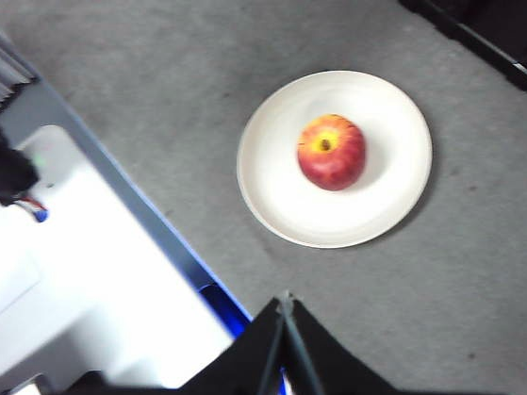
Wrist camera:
(1) Judging from the image, how far is the plate at [291, 198] from the apple at [331, 152]?
Solution: 3.1 inches
(2) how wide is the plate, more than 4 inches?
Solution: yes
